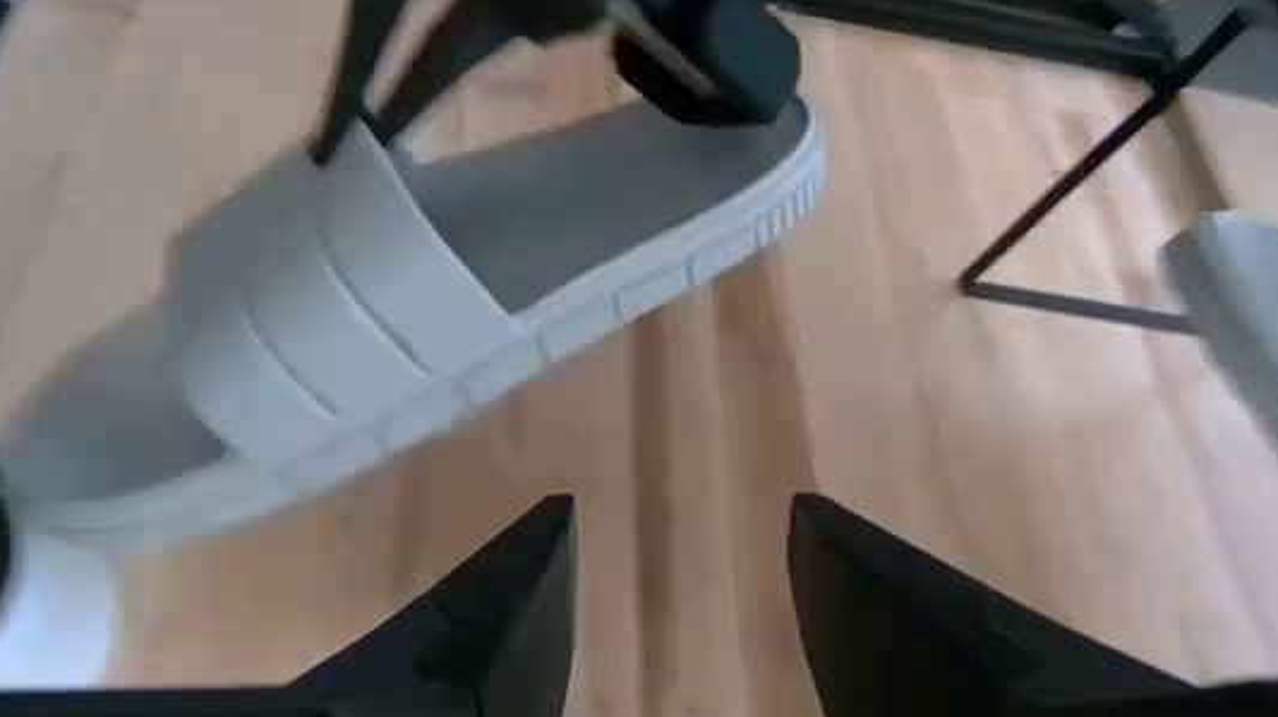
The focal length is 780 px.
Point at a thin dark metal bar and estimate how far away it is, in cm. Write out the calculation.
Position in the image: (1166, 89)
Opposite edges: (961, 289), (1245, 14)
Size in pixels = √((1245 − 961)² + (289 − 14)²) = 395 px
True size ≈ 17.9 cm
Depth = focal length × true size / size in pixels = 780 × 17.9 / 395 = 35.3 cm
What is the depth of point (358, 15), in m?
0.189
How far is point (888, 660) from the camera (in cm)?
7.5
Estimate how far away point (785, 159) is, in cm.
22.5
